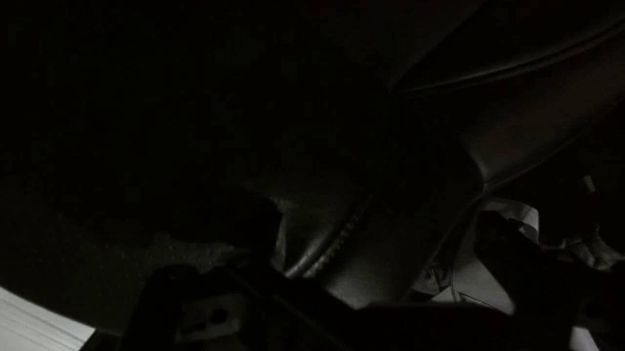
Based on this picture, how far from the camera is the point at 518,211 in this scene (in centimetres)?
86.1

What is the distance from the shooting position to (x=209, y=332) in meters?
0.113

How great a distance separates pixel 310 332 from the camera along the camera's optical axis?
0.081 metres

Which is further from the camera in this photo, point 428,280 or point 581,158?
point 428,280

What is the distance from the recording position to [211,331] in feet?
0.372

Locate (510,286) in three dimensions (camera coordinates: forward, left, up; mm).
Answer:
(131, -72, -40)

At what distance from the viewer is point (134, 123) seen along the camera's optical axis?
143 millimetres

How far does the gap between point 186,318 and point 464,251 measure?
3.290 ft

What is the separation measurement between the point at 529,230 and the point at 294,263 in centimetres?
85.6

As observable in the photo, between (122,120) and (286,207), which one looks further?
(286,207)

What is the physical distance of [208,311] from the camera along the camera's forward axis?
11.1 centimetres

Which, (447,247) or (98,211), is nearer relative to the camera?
(98,211)

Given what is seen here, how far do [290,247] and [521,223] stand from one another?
0.843 metres

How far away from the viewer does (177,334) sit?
3.33 inches

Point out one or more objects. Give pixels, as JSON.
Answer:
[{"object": "chair", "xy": [361, 277]}]

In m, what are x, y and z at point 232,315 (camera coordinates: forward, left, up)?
(0.115, 0.026, -0.044)

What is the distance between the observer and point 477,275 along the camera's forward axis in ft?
3.100

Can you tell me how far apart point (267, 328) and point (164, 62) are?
0.108m
